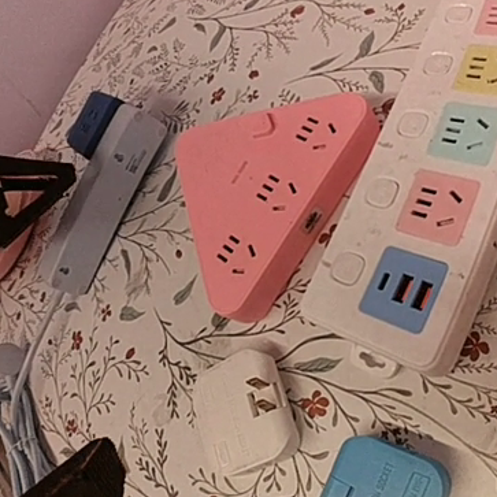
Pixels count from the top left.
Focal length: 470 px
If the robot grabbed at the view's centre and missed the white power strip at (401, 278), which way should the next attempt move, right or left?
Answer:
right
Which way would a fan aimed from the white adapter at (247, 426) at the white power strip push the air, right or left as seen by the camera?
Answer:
right
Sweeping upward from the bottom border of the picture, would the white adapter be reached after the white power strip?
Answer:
no
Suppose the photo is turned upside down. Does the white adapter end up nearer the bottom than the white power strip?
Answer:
no
